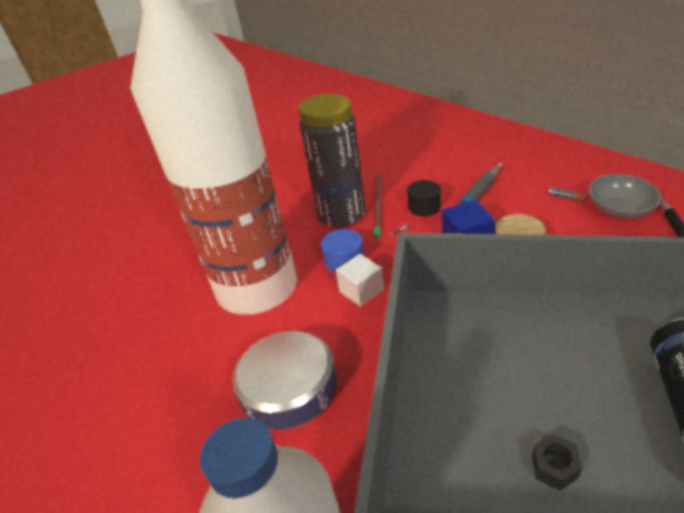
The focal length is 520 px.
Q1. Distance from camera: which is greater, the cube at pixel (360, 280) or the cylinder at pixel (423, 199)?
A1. The cylinder

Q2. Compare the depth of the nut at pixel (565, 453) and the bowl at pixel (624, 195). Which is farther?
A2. The bowl

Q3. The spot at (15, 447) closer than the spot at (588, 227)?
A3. Yes

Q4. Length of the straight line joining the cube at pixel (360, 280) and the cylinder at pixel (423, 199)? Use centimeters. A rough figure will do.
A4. 16 cm

